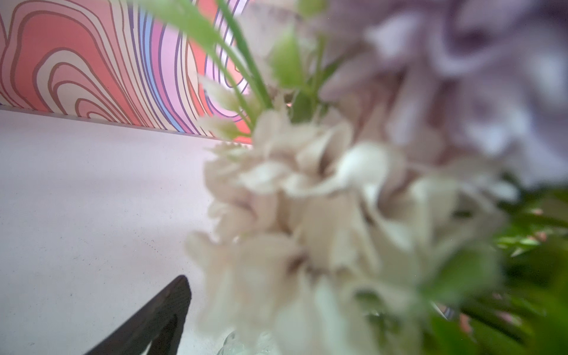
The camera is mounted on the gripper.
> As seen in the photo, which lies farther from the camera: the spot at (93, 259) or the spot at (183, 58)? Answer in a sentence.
Between the spot at (93, 259) and the spot at (183, 58), the greater distance from the camera belongs to the spot at (183, 58).
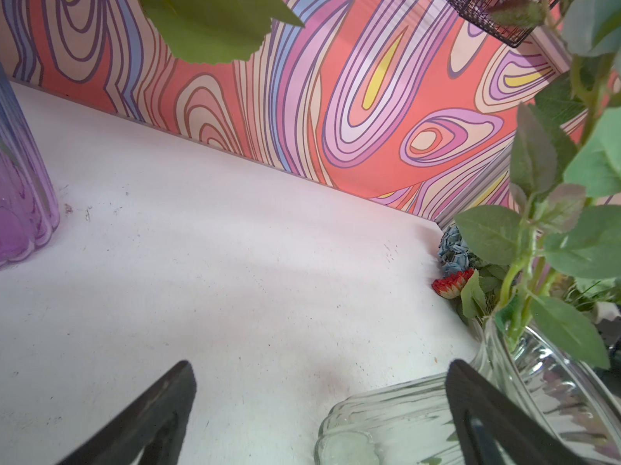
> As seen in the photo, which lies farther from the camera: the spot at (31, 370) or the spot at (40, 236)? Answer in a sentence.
Between the spot at (31, 370) and the spot at (40, 236), the greater distance from the camera belongs to the spot at (40, 236).
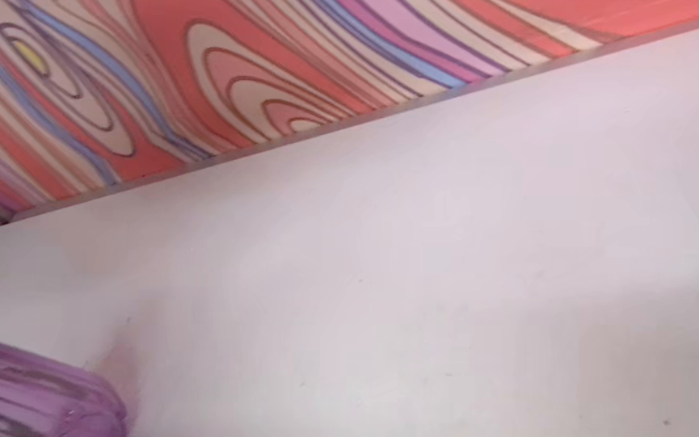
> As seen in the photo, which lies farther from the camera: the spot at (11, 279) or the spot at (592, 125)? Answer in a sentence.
Between the spot at (11, 279) and the spot at (592, 125), the greater distance from the camera belongs to the spot at (11, 279).
